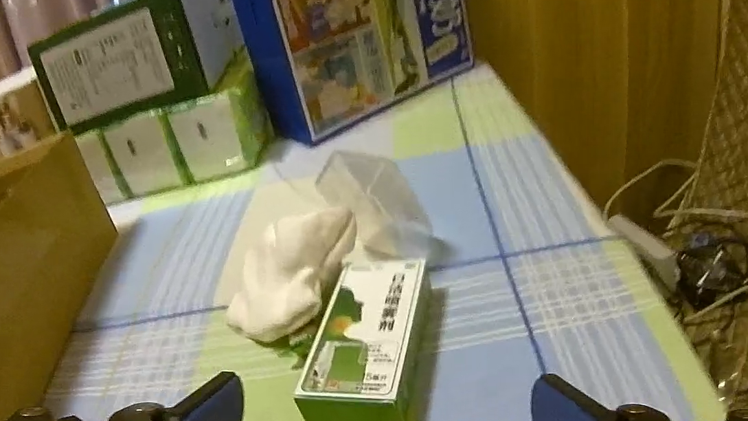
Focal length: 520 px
- When carrying the white cloth at (x=294, y=263) past obstacles, does the arm need more clearance than with the cardboard box at (x=352, y=20)?
= no
- If a lidar swept both from the same distance, which of the cardboard box at (x=352, y=20) or the white cloth at (x=294, y=263) would it hit with more beams?
= the cardboard box
